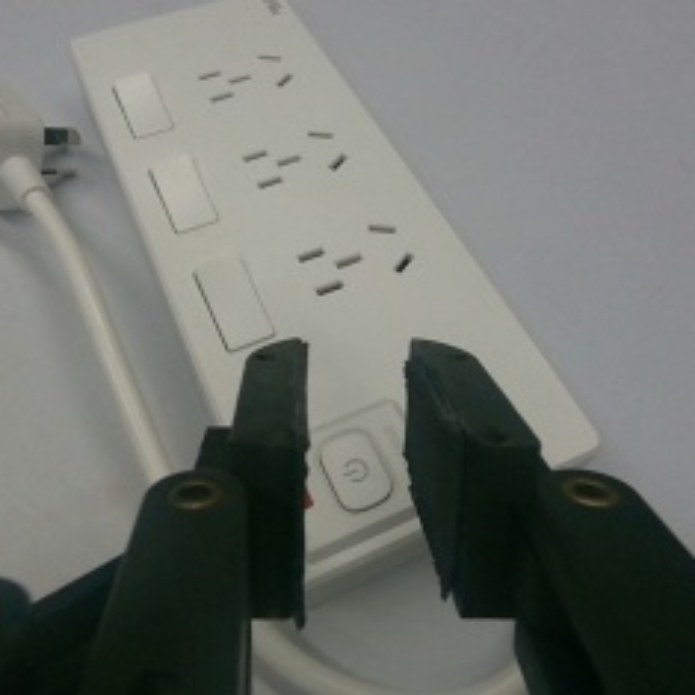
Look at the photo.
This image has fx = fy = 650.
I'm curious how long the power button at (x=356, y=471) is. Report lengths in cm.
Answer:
1.8
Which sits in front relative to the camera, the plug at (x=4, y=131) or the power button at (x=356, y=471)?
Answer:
power button
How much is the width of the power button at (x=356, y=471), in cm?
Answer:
1.3
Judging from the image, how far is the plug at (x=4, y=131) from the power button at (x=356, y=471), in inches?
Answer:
5.8
